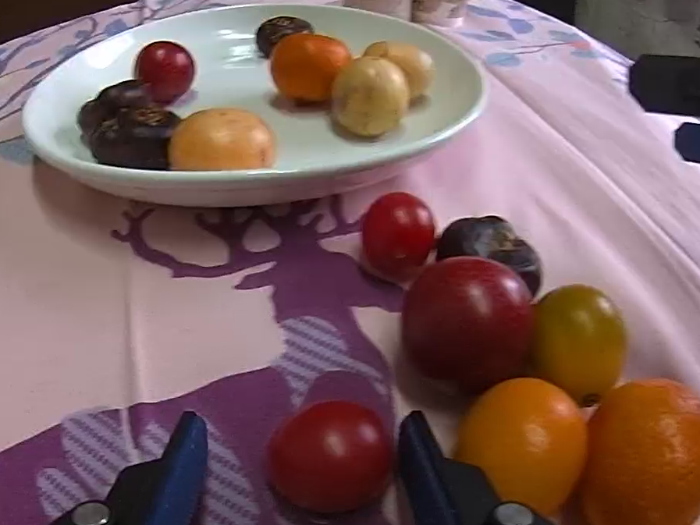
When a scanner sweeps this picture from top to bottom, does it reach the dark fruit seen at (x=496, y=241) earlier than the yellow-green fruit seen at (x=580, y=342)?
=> yes
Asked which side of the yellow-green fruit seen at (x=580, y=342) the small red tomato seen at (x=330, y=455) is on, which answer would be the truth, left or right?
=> left
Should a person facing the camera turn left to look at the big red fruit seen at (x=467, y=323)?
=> yes
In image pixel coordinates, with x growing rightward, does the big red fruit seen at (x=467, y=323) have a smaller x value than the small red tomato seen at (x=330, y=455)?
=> no
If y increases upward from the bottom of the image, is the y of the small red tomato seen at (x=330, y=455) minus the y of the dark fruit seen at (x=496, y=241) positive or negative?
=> negative
